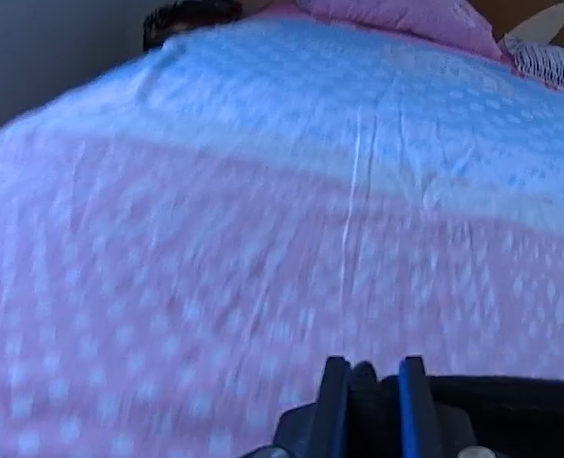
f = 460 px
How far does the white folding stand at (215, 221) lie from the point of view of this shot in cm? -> Not in view.
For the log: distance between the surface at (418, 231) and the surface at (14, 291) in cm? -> ~27.8 centimetres.
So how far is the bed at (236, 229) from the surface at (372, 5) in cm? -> ~117.3 centimetres.
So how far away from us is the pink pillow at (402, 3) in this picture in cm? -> ~122.0 centimetres.
